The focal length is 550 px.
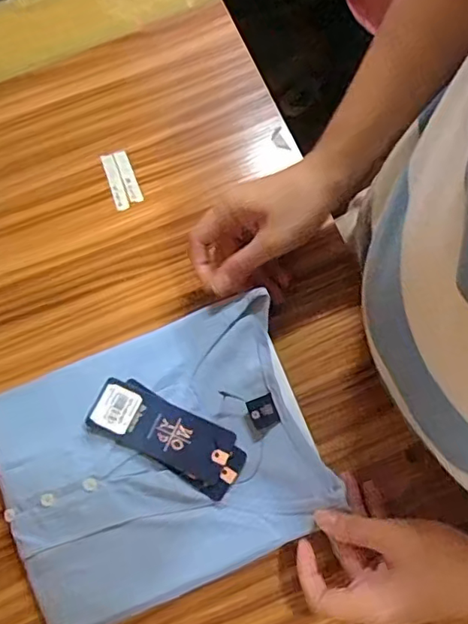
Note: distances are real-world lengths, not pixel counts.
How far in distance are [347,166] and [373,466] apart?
0.25 metres

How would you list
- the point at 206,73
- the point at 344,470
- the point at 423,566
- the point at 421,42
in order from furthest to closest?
1. the point at 206,73
2. the point at 344,470
3. the point at 421,42
4. the point at 423,566

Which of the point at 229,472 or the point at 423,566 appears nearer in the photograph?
the point at 423,566

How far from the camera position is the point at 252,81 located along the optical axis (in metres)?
0.59

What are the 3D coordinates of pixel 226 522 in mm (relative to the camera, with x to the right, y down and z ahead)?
(-6, 166, 425)

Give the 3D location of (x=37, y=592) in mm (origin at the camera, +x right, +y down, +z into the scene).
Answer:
(-156, 222, 429)

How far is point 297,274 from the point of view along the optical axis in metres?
0.52

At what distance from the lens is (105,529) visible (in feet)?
1.41

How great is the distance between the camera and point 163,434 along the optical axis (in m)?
0.45

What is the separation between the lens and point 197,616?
43.2cm

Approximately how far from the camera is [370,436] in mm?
470

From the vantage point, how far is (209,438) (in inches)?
17.50

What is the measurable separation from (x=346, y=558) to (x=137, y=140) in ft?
1.44

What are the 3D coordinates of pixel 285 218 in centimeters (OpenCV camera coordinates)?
(4.2, -7.6, 45.0)

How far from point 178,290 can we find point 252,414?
0.14 metres

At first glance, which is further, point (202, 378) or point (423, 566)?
point (202, 378)

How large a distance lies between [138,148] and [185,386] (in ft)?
0.86

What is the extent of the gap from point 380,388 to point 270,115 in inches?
11.89

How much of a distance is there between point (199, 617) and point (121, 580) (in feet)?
0.24

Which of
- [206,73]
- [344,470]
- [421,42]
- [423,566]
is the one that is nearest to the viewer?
[423,566]

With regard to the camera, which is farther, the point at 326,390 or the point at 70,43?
the point at 70,43

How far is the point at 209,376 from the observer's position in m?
0.46

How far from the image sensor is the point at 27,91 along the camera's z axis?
1.926 feet
